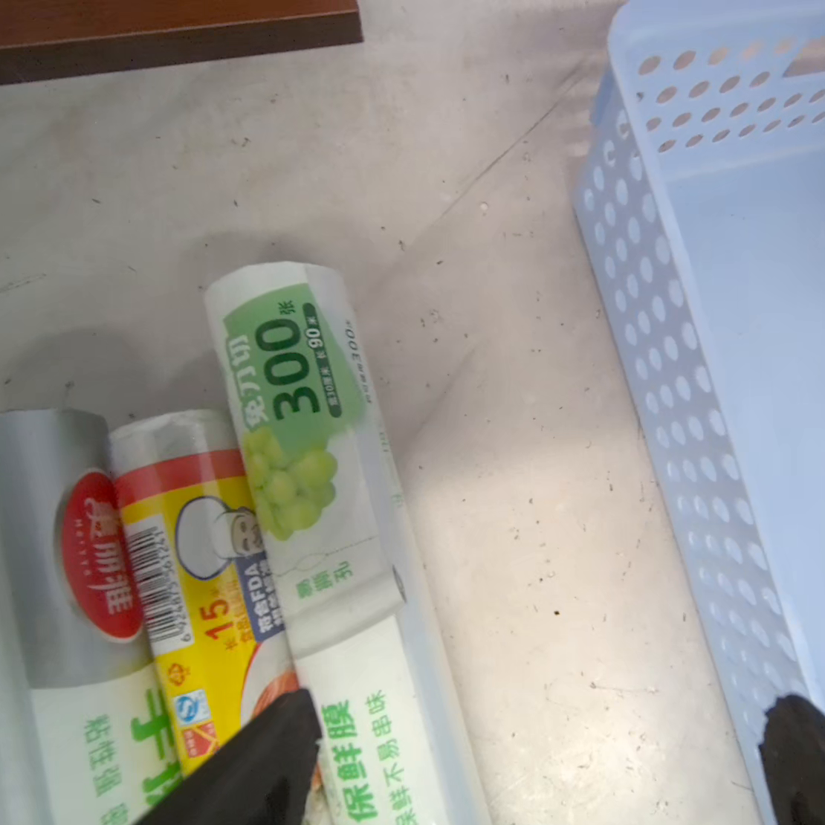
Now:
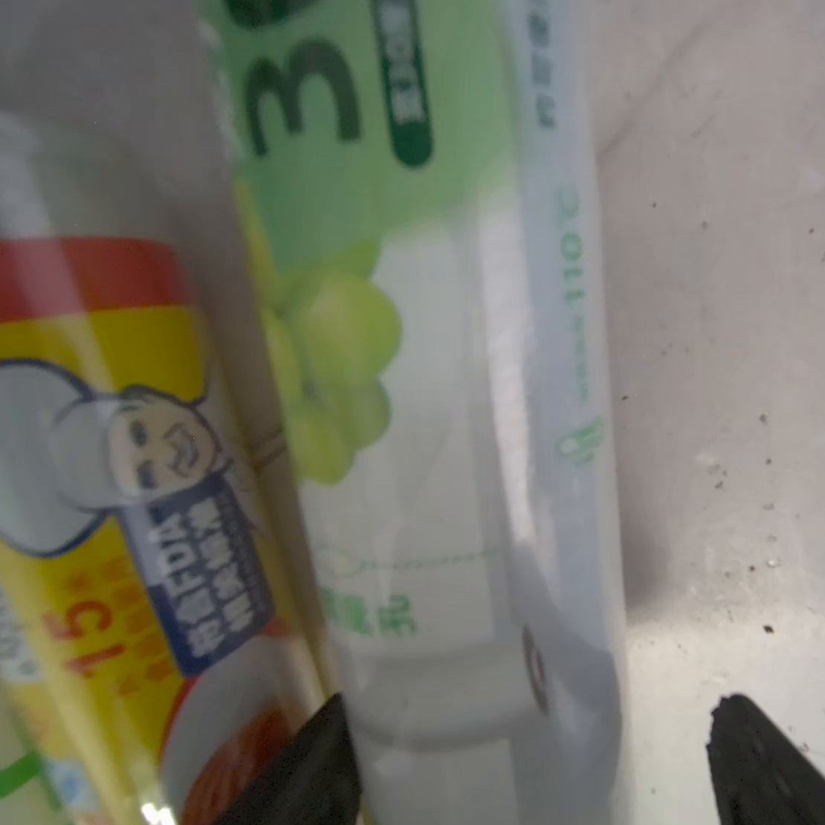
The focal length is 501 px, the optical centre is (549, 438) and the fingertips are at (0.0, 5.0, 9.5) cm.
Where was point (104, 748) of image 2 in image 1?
[217, 680]
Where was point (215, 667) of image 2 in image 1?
[268, 641]
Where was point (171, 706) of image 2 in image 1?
[250, 656]
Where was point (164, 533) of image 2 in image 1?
[250, 571]
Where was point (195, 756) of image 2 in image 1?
[259, 685]
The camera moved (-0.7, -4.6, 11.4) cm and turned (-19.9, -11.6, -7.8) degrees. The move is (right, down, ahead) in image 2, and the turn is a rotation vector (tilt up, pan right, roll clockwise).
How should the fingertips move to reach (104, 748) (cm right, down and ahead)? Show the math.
In image 1: (217, 680)
Lens distortion: small
Corrected for the turn = (217, 680) rotated by (19.9, 11.6, 7.8) degrees = (353, 445)
Shift in y = 445 - 748 = -303 px
Pixels from centre = 445 - 438 = 7 px
Depth = (focal length × move down - pixels from centre × move ahead) / shift = (501 × (-4.6) - 7 × 11.4) / (-303) = (-2304.6 - 79.8) / (-303) = -2384.4 / (-303) = 7.9 cm
Right of the camera ≈ -7.0 cm
Down from the camera ≈ 4.6 cm
From the fingertips = (right, down, depth) - fingertips = (-7.0, 4.6, 7.9) - (0.0, 5.0, 9.5) = (-7.0, -0.4, -1.6) cm
Between the fingers? no
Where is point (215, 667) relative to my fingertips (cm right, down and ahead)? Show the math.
In image 1: (268, 641)
Lens distortion: small
Corrected for the turn = (268, 641) rotated by (19.9, 11.6, 7.8) degrees = (392, 421)
Shift in y = 421 - 667 = -246 px
Pixels from centre = 421 - 438 = -17 px
Depth = (focal length × move down - pixels from centre × move ahead) / shift = (501 × (-4.6) - (-17) × 11.4) / (-246) = (-2304.6 - (-193.8)) / (-246) = -2110.8 / (-246) = 8.6 cm
Right of the camera ≈ -5.7 cm
Down from the camera ≈ 3.7 cm
From the fingertips = (right, down, depth) - fingertips = (-5.7, 3.7, 8.6) - (0.0, 5.0, 9.5) = (-5.7, -1.3, -0.9) cm
Between the fingers? no
